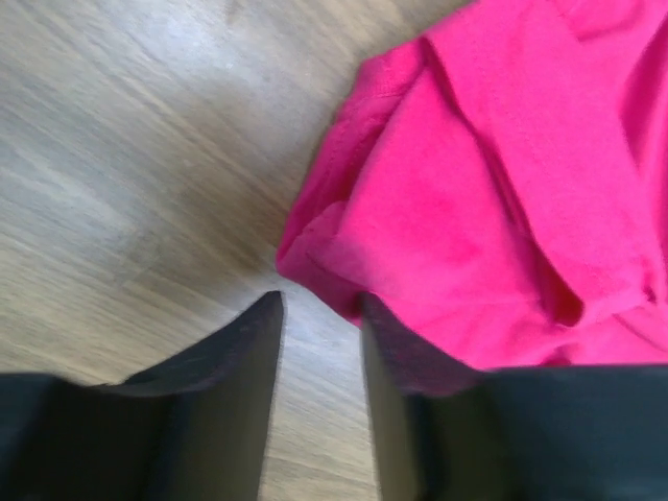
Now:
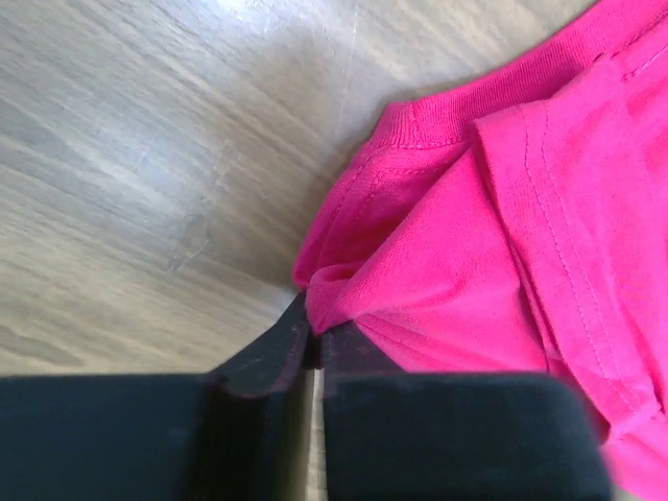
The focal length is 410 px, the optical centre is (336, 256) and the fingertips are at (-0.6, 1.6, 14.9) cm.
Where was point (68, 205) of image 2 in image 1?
[9, 213]
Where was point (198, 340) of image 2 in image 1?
[139, 360]
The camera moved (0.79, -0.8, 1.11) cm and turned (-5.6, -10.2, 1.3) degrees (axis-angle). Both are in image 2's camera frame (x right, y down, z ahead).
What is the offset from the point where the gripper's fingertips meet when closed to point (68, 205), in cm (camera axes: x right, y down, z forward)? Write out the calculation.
Same point in image 1: (9, 213)
Lens distortion: small
Corrected for the turn = (9, 213) rotated by (5.6, 10.2, -1.3) degrees = (110, 185)
Parallax in x = 110 - 68 = 42 px
Pixels from centre = 110 - 336 = -226 px
Depth = (focal length * move right - pixels from centre * move ahead) / parallax = (410 * 0.79 - (-226) * 1.11) / 42 = (323.9 - (-250.86)) / 42 = 574.76 / 42 = 13.7 cm
Right of the camera = (x - centre x) * depth / focal length = (68 - 336) * 13.7 / 410 = -9.0 cm
Down from the camera = (y - centre y) * depth / focal length = (205 - 256) * 13.7 / 410 = -1.7 cm
From the fingertips = (right, down, depth) - fingertips = (-9.0, -1.7, 13.7) - (-0.6, 1.6, 14.9) = (-8.4, -3.3, -1.2) cm
Would the fingertips close on that exact spot? no
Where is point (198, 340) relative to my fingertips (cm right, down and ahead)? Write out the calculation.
Same point in image 1: (139, 360)
Lens distortion: small
Corrected for the turn = (139, 360) rotated by (5.6, 10.2, -1.3) degrees = (227, 316)
Parallax in x = 227 - 198 = 29 px
Pixels from centre = 227 - 336 = -109 px
Depth = (focal length * move right - pixels from centre * move ahead) / parallax = (410 * 0.79 - (-109) * 1.11) / 29 = (323.9 - (-120.99)) / 29 = 444.89 / 29 = 15.3 cm
Right of the camera = (x - centre x) * depth / focal length = (198 - 336) * 15.3 / 410 = -5.1 cm
Down from the camera = (y - centre y) * depth / focal length = (340 - 256) * 15.3 / 410 = 3.1 cm
From the fingertips = (right, down, depth) - fingertips = (-5.1, 3.1, 15.3) - (-0.6, 1.6, 14.9) = (-4.5, 1.5, 0.4) cm
Would the fingertips close on that exact spot? maybe
